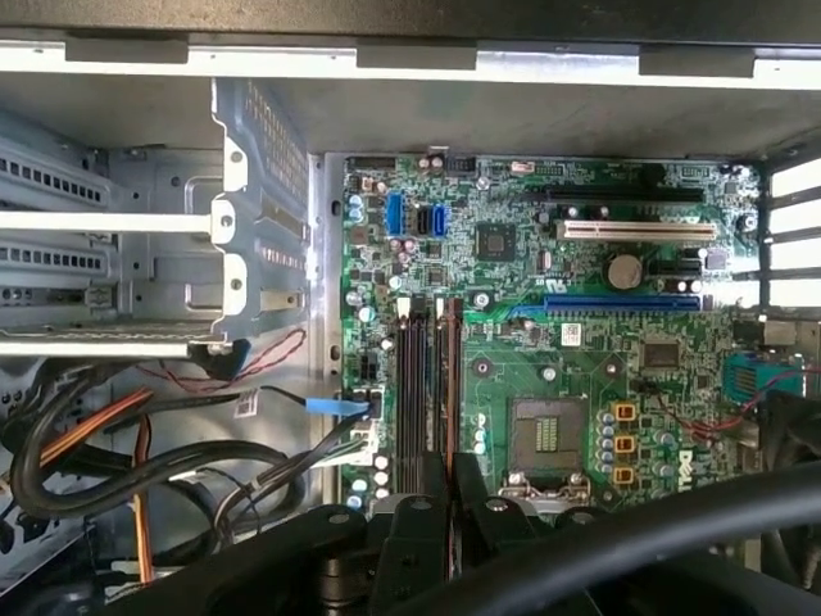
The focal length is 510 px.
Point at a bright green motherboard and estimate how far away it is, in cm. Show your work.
Location: (588, 270)
Opposite edges: (344, 326), (731, 339)
Size in the image = sqrt((731 - 344)**2 + (339 - 326)**2) = 387 px
True size ~ 22.9 cm
Depth = focal length * true size / size in the image = 510 * 22.9 / 387 = 30.2 cm
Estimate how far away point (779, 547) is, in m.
0.242
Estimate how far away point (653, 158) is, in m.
0.297
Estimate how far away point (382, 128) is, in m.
0.248
